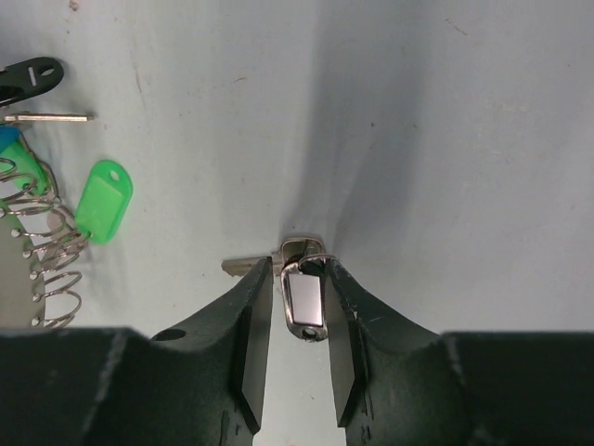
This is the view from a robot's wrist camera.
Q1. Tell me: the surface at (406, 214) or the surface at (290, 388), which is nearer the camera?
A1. the surface at (406, 214)

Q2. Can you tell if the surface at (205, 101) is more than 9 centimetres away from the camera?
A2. yep

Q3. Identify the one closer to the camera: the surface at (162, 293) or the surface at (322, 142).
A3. the surface at (322, 142)

